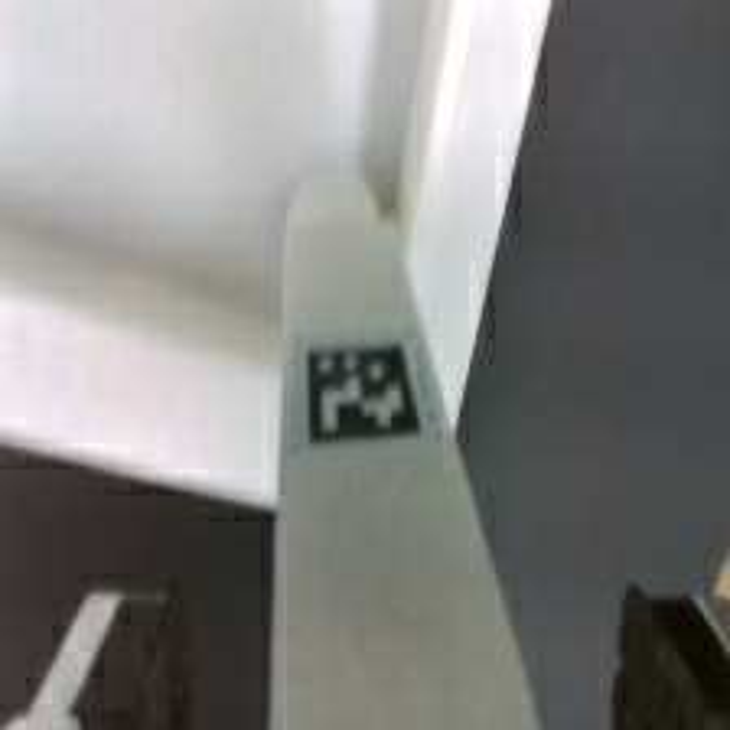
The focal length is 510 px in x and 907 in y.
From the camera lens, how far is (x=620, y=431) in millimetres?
225

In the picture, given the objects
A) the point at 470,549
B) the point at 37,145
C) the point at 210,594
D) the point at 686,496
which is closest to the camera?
the point at 470,549

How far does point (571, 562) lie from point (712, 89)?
0.12 meters

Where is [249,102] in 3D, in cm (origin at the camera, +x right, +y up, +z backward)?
(-3.9, 4.6, -16.4)

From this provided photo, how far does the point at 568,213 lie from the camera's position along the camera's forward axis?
193 millimetres

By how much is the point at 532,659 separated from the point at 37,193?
236 millimetres

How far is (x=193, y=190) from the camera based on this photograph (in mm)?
169

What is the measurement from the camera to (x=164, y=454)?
0.533ft

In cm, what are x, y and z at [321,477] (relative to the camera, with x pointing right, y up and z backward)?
(-0.8, -1.1, -8.4)

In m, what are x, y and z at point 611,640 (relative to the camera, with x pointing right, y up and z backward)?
(0.121, -0.080, -0.260)

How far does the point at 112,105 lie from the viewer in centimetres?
15.9

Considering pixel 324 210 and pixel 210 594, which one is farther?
pixel 210 594

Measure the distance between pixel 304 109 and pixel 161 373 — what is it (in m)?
0.07

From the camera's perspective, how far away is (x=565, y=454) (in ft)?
0.73

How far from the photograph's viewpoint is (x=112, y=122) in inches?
6.32

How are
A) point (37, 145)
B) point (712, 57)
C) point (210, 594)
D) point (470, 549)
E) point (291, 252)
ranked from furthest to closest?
point (210, 594) > point (712, 57) > point (37, 145) > point (291, 252) > point (470, 549)

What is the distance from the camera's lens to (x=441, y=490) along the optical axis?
0.269 feet

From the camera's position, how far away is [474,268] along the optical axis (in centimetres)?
16.3

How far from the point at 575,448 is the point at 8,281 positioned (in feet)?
0.69

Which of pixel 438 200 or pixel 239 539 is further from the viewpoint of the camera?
pixel 239 539

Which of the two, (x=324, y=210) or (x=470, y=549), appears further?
(x=324, y=210)

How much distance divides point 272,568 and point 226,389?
0.07 meters
